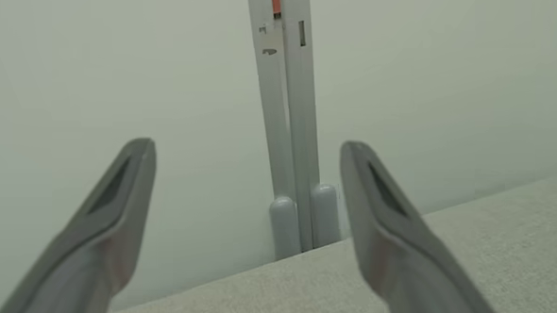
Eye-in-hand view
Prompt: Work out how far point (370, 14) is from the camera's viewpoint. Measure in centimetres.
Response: The range from the camera to point (370, 14) is 61.9 cm.

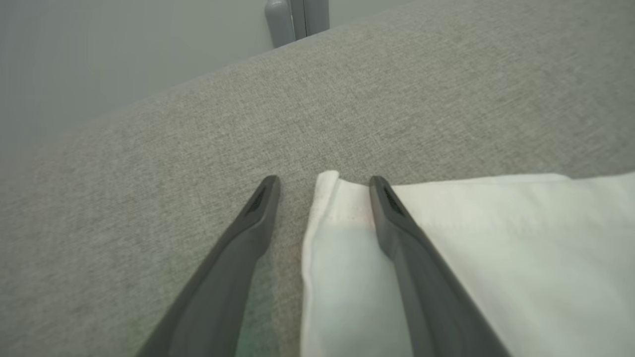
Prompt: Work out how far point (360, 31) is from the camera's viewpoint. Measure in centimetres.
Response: The range from the camera to point (360, 31) is 14.7 cm.

